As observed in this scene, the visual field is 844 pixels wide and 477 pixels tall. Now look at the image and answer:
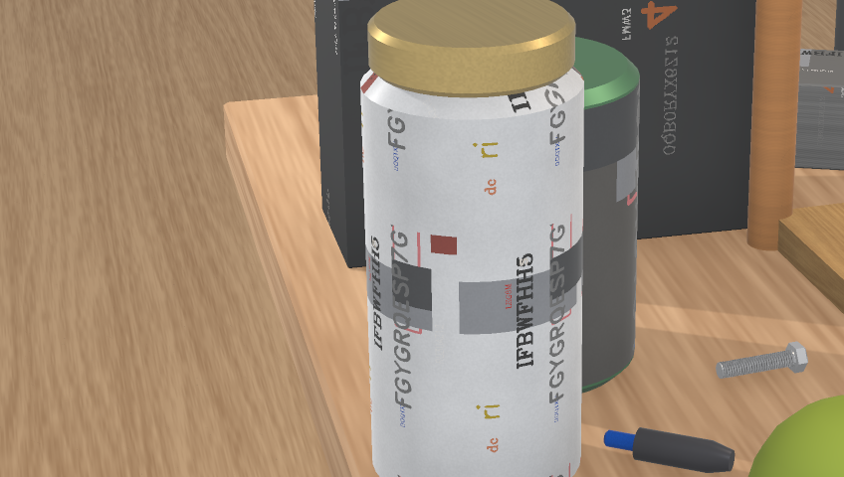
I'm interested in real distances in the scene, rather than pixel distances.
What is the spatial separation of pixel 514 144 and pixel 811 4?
352.8 centimetres

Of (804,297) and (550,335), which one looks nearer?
(550,335)

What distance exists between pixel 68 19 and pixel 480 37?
11.562 ft

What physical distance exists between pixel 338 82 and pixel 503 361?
21.1 cm

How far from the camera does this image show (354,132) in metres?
0.857

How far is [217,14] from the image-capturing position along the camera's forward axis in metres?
4.105

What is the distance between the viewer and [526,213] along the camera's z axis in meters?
0.659

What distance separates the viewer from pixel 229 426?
261.7cm

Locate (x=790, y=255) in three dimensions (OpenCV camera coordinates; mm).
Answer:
(142, 7, 874)

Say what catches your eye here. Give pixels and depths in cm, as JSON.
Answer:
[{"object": "plug", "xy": [674, 449], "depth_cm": 72.0}]

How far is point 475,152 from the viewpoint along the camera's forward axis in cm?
64.8

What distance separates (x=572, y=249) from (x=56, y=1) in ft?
11.882

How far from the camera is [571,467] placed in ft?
2.323

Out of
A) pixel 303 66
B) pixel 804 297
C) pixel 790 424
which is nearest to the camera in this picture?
pixel 790 424

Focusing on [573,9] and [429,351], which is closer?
[429,351]

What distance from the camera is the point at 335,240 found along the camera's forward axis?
35.60 inches

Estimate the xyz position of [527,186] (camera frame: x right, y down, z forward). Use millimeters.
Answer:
(30, -15, 656)

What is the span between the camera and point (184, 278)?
301.1cm
